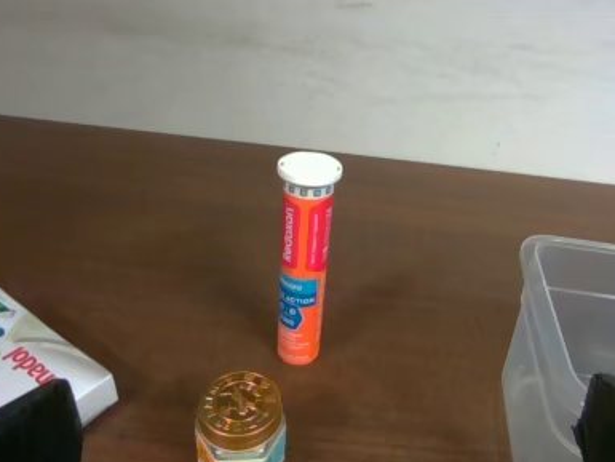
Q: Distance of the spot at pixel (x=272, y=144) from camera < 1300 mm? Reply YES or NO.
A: YES.
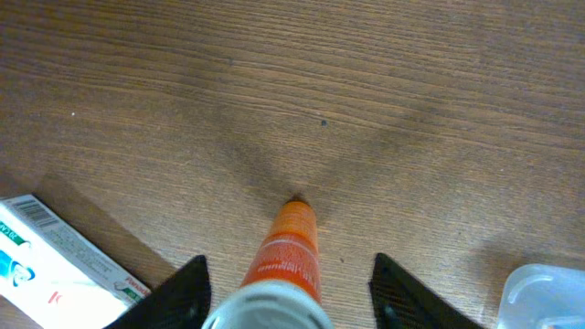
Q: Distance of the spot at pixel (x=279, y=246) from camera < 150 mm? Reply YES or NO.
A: YES.
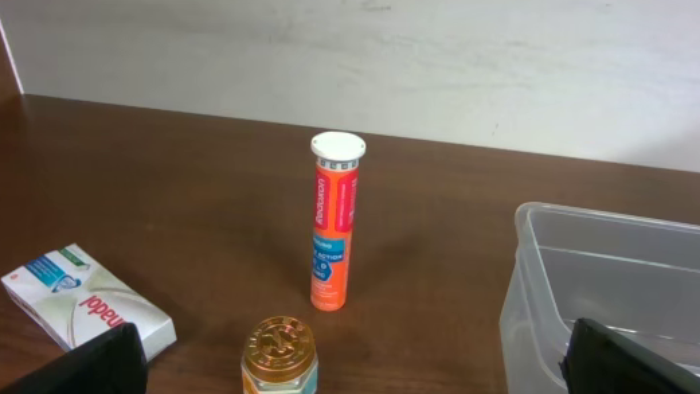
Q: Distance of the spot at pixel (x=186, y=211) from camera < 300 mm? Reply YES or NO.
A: NO.
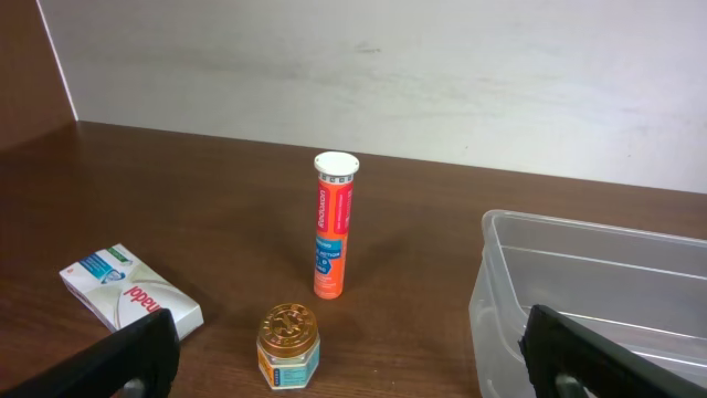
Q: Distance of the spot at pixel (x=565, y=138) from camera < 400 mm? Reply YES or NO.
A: NO.
